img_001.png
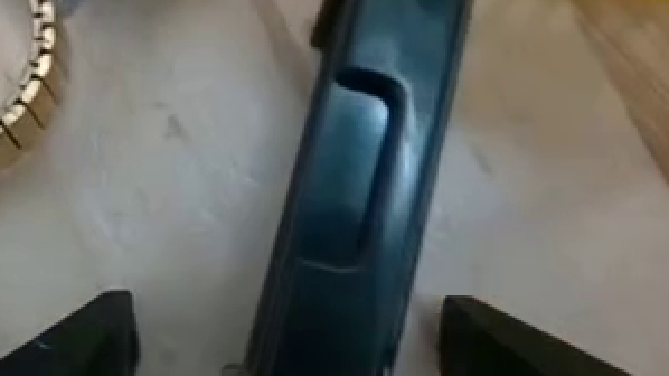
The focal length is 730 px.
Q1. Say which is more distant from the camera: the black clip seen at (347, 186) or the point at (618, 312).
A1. the point at (618, 312)

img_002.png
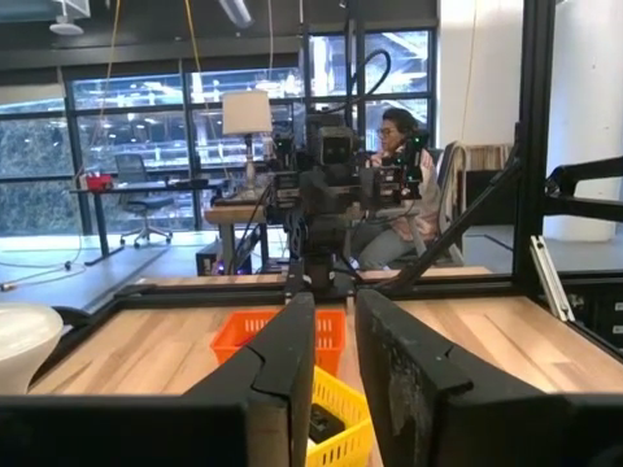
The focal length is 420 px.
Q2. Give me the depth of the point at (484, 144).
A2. 416.2 centimeters

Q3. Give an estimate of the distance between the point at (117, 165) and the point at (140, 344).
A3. 417.4 centimeters

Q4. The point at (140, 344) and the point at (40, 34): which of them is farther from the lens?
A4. the point at (40, 34)

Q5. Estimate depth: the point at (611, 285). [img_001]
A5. 11.8 centimeters

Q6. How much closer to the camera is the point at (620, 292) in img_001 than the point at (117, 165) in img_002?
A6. 417.6 centimeters

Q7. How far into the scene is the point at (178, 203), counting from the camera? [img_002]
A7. 442.4 centimeters

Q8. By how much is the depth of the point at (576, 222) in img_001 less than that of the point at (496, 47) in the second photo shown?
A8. 392.8 centimeters

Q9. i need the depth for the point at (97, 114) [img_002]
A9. 427.8 centimeters

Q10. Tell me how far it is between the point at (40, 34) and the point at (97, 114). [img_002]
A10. 94.1 centimeters

